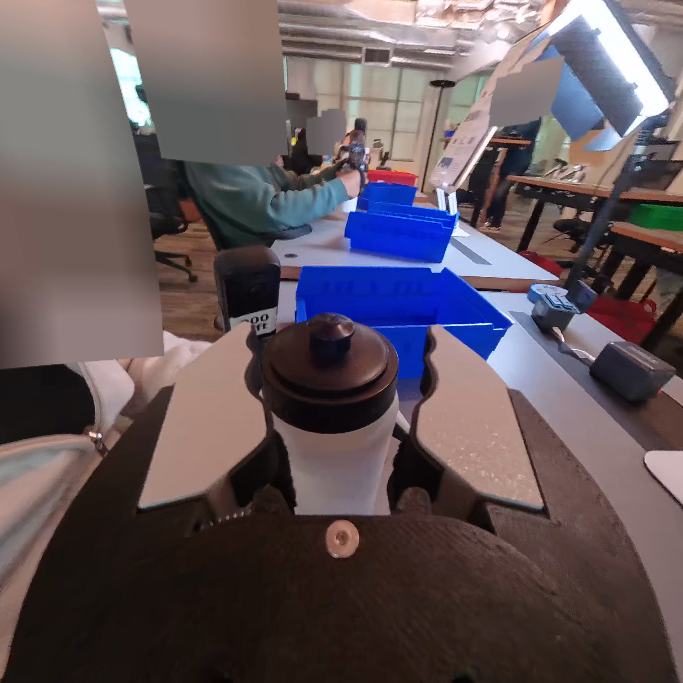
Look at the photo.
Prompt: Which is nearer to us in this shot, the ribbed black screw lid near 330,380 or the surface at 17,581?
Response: the ribbed black screw lid near 330,380

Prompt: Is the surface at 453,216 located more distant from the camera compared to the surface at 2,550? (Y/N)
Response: Y

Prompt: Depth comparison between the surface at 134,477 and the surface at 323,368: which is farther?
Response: the surface at 323,368

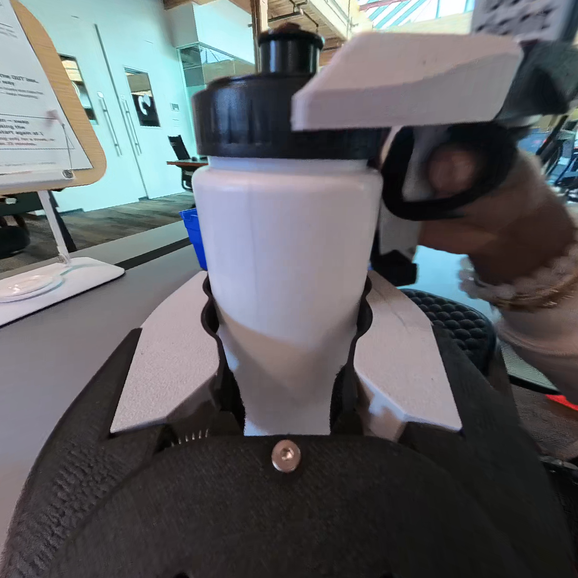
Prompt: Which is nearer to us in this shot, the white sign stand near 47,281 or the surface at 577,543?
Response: the surface at 577,543

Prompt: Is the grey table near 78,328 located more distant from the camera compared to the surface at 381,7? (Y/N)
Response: N

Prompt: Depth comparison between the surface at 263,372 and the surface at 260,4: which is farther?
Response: the surface at 260,4

